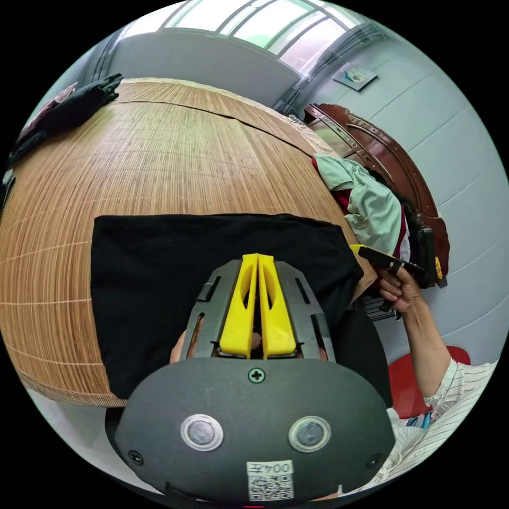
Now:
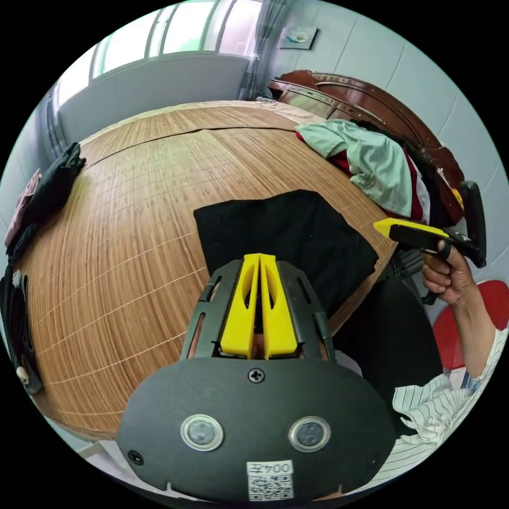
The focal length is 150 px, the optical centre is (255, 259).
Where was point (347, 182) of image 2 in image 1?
[342, 217]
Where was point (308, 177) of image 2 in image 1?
[311, 199]
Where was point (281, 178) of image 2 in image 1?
[289, 190]
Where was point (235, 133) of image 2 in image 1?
[261, 135]
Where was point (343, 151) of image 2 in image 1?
[348, 189]
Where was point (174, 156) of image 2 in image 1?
[201, 129]
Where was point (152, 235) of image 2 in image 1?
[155, 185]
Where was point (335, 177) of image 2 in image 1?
[333, 209]
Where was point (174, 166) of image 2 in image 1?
[198, 137]
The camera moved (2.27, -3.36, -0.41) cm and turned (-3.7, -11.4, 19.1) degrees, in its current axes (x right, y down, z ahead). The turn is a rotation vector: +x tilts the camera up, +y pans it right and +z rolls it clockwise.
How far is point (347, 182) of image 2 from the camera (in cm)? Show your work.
Match in image 1: (342, 217)
Lens distortion: too large to triangulate
Estimated depth: about 40.9 cm
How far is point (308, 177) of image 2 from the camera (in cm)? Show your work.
Match in image 1: (311, 199)
Lens distortion: too large to triangulate
Estimated depth: about 35.9 cm
